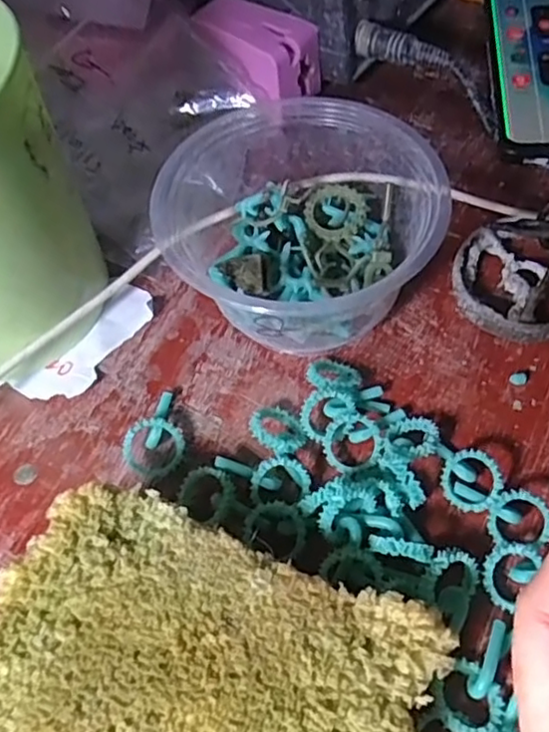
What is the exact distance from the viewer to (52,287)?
10.41 inches

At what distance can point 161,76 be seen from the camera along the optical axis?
34.8 cm

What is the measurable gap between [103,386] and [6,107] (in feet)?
0.393

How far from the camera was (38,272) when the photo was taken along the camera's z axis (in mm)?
252

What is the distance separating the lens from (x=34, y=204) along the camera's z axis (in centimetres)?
23.5

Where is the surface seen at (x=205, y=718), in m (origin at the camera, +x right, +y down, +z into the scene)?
(-0.018, 0.095, 0.174)

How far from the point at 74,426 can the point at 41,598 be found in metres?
0.089

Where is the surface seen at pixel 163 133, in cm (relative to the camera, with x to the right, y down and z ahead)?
(-5.9, -12.6, 34.4)

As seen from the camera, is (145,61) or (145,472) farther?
(145,61)

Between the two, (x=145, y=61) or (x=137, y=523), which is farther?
(x=145, y=61)

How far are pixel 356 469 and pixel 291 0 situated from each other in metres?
0.253

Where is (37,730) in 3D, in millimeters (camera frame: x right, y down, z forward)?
(-64, 99, 178)

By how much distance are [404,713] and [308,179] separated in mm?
226

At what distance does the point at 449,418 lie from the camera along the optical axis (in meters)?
0.257

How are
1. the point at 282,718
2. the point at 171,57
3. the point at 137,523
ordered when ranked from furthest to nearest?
the point at 171,57, the point at 137,523, the point at 282,718

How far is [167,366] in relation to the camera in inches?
11.22

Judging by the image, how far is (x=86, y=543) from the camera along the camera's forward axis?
0.675 ft

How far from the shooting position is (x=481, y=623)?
0.701 feet

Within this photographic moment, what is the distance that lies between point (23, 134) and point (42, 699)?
0.574 ft

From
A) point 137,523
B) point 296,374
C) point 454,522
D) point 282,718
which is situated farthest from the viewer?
point 296,374

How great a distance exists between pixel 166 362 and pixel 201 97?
15.4cm

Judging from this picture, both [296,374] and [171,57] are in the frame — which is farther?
[171,57]

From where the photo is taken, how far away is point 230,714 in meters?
0.174
